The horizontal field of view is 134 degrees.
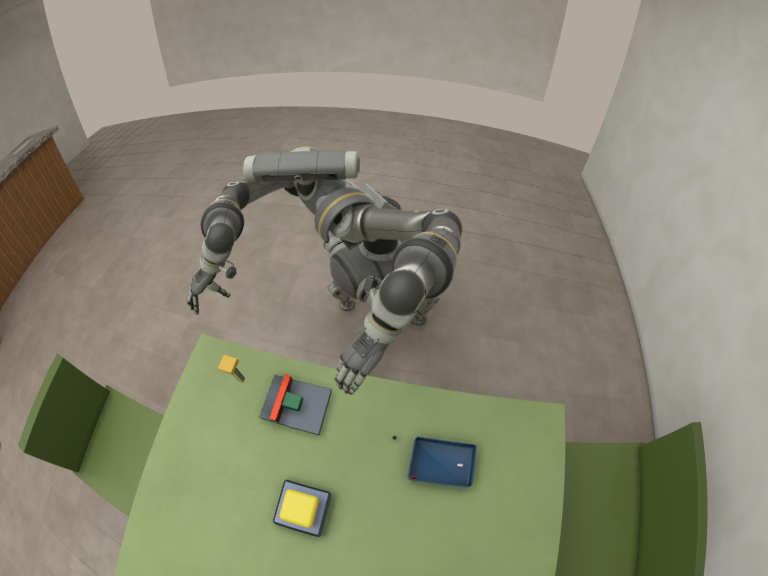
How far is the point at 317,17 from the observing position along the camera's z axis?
427.8 cm

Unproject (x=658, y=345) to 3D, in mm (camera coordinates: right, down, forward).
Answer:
(1833, 384, 1622)

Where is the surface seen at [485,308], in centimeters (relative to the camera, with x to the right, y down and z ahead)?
(64.1, 12.9, 199.6)

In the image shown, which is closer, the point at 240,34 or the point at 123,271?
the point at 123,271

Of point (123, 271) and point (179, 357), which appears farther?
point (123, 271)

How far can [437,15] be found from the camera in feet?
13.100

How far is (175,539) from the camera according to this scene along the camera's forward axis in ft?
1.910

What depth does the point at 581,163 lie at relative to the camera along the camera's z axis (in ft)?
11.002

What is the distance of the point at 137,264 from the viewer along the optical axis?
214.4cm

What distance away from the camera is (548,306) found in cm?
201.7

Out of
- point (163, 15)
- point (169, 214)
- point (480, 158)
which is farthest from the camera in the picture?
point (163, 15)

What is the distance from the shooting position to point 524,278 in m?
2.160

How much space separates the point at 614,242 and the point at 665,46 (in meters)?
1.818

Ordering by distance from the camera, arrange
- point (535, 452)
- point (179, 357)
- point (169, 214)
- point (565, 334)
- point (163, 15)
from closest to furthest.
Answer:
1. point (535, 452)
2. point (179, 357)
3. point (565, 334)
4. point (169, 214)
5. point (163, 15)

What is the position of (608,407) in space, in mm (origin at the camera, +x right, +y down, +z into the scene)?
(1360, 724, 1566)

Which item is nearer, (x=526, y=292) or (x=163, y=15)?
(x=526, y=292)

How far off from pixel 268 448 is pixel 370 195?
958 millimetres

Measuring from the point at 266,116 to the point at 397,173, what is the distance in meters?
2.288

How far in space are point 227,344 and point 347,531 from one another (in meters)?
0.677

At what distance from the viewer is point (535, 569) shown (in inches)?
22.68

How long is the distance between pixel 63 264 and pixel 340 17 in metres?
5.475

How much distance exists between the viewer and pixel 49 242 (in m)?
2.331

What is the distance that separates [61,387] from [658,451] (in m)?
2.404
